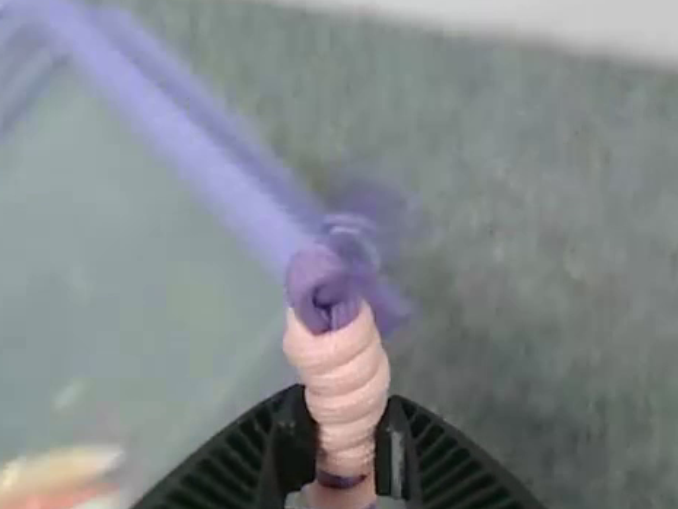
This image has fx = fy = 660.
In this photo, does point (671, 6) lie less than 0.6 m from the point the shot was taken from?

Yep

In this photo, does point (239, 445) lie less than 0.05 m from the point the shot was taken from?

Nope

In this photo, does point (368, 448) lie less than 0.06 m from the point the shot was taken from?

Nope

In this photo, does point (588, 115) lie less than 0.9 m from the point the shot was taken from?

Yep

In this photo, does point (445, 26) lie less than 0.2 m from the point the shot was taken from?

Nope

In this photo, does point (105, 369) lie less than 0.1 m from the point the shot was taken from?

Nope

